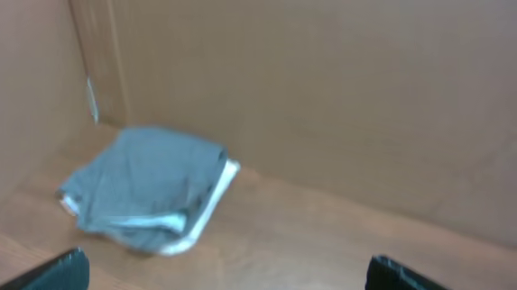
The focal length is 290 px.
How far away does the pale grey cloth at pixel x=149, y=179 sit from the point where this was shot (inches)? 22.9 in.
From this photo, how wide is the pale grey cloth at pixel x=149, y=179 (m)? 0.266 m.
